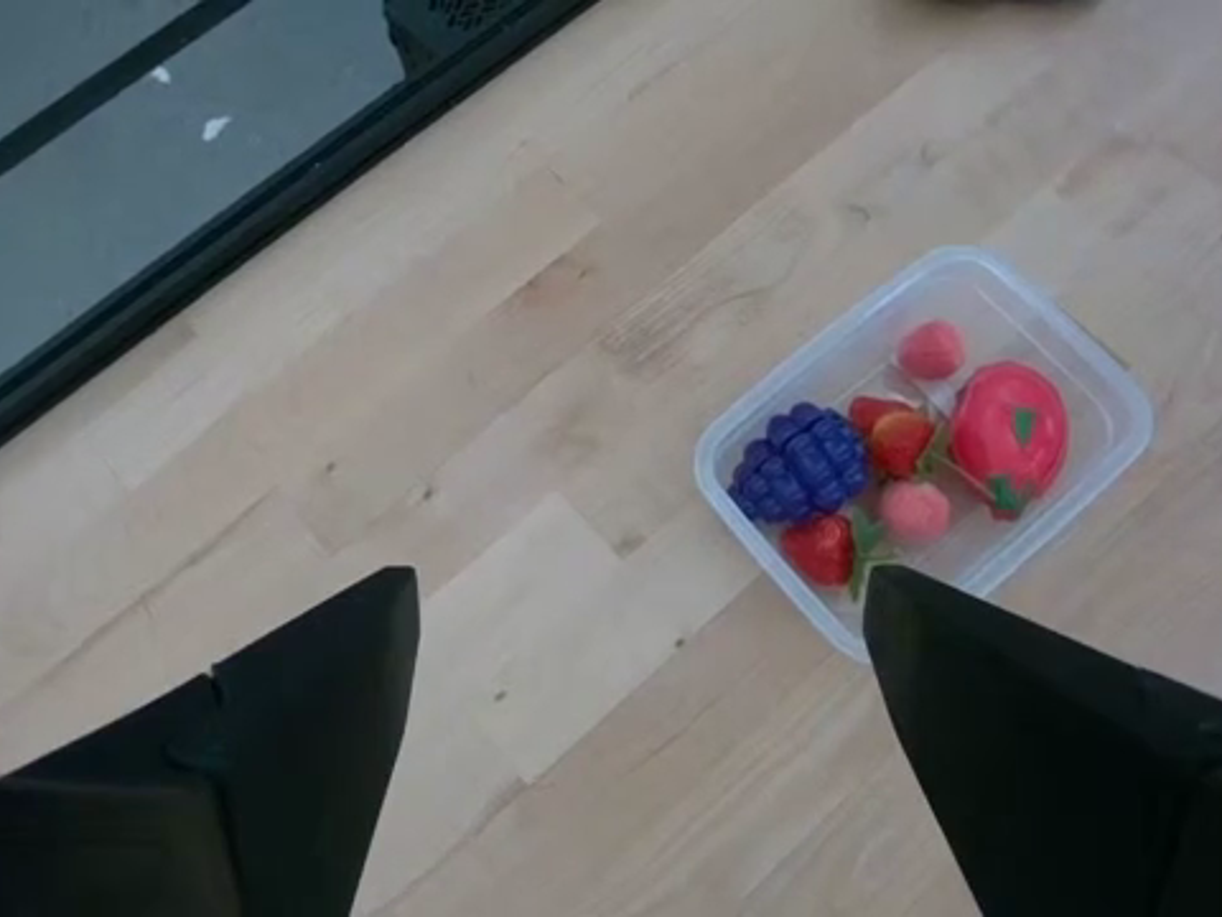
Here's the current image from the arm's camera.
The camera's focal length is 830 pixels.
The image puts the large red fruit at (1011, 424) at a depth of 0.35m.
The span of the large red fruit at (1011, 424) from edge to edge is 0.05m.
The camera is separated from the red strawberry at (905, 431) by 0.35m.
